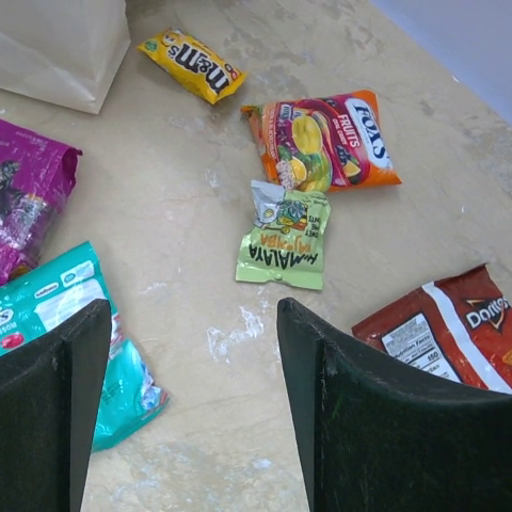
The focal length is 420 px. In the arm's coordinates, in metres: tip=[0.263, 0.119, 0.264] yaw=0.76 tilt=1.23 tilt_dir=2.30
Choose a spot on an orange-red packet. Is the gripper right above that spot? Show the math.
Orange-red packet: at (321, 144)
Going straight down, the gripper lands at: (173, 369)
Error right in the image: about 0.150 m
Error up in the image: about 0.223 m
Image right, in the arm's axes = (cos(yaw), sin(yaw)) = (cos(0.76), sin(0.76)) = (0.725, 0.689)
Image up, in the arm's axes = (-sin(yaw), cos(yaw)) = (-0.689, 0.725)
Move = error right * image right + error up * image up = 0.150 * (0.725, 0.689) + 0.223 * (-0.689, 0.725) = (-0.045, 0.265) m
New position = tip + move = (0.263, 0.119) + (-0.045, 0.265) = (0.218, 0.384) m
Length of the move = sqrt((-0.045)^2 + 0.265^2) = 0.269 m
Lined up (within 0.02 m)? 0.269 >= 0.02, so no
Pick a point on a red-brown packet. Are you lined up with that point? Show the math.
Red-brown packet: at (453, 328)
Going straight down, the gripper lands at: (173, 369)
Error right in the image: about 0.272 m
Error up in the image: about 0.037 m
Image right, in the arm's axes = (cos(yaw), sin(yaw)) = (cos(0.76), sin(0.76)) = (0.725, 0.689)
Image up, in the arm's axes = (-sin(yaw), cos(yaw)) = (-0.689, 0.725)
Move = error right * image right + error up * image up = 0.272 * (0.725, 0.689) + 0.037 * (-0.689, 0.725) = (0.172, 0.214) m
New position = tip + move = (0.263, 0.119) + (0.172, 0.214) = (0.435, 0.333) m
Length of the move = sqrt(0.172^2 + 0.214^2) = 0.275 m
Lined up (within 0.02 m)? 0.275 >= 0.02, so no
